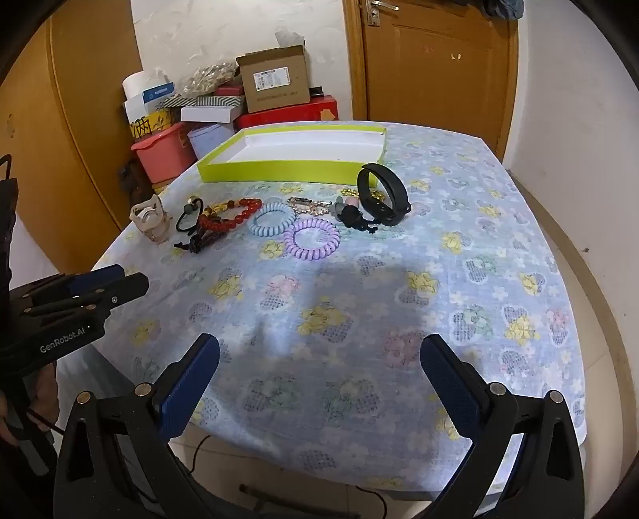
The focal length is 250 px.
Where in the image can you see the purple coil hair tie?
(312,238)

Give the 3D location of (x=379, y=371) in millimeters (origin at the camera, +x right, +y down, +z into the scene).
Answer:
(38, 66, 143)

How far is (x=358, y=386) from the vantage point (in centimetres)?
13.8

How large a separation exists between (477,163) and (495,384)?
0.391 metres

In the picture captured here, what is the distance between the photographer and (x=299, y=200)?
0.867 ft

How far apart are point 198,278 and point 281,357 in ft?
0.384

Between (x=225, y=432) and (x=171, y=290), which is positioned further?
(x=171, y=290)

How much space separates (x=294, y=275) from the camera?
0.204 metres

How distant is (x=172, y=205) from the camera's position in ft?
1.057

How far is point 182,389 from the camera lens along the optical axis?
68 millimetres

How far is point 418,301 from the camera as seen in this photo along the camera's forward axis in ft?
0.570

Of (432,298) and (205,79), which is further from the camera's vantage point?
(205,79)

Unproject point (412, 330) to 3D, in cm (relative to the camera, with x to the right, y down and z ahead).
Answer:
(6.6, 4.4, 15.9)

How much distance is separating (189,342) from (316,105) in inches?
36.37

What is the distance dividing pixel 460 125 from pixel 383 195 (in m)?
1.129

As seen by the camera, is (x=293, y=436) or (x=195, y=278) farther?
(x=195, y=278)

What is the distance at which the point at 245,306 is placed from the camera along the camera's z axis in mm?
187

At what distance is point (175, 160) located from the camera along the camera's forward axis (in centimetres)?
78.7
